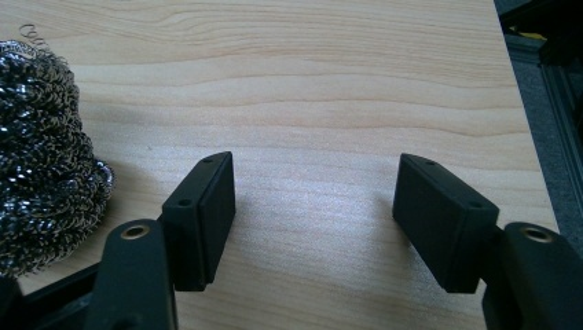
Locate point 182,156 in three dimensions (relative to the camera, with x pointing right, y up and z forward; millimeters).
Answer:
(-43, 3, 119)

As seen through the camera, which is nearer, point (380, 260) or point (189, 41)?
point (380, 260)

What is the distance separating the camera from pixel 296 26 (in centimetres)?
15.7

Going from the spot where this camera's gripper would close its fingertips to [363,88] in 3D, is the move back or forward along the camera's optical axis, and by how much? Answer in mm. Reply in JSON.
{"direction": "forward", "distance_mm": 24}

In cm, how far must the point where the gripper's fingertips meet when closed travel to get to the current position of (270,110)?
3.9

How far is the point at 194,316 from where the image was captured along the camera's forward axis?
0.09 metres

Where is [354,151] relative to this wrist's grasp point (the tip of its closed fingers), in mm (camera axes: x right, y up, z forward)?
(17, 12, 8)

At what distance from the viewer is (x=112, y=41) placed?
150mm

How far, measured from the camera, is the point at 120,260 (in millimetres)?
55

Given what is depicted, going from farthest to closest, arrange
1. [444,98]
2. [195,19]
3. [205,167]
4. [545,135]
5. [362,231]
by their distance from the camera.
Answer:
[545,135], [195,19], [444,98], [362,231], [205,167]

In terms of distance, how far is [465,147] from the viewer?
122mm

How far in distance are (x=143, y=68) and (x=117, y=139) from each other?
0.133 feet

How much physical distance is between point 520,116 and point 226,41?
141mm

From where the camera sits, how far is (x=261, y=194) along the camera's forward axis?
0.365ft

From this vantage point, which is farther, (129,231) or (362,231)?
(362,231)

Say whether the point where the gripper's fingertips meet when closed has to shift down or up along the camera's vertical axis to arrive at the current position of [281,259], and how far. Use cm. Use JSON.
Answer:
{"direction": "down", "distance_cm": 2.5}

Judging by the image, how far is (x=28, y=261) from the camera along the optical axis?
76mm

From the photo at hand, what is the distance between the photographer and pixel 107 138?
0.12m

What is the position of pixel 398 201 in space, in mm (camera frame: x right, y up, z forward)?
(36, -12, 99)

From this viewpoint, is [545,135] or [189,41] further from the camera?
[545,135]

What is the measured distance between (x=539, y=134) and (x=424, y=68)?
45.89 inches

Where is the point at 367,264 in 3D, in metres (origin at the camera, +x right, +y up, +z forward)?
(0.026, -0.033, 0.100)

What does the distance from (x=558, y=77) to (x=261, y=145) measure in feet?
4.75

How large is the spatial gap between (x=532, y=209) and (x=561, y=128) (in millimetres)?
1233

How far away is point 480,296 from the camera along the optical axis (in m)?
0.09

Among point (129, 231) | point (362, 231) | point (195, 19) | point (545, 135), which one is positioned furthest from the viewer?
point (545, 135)
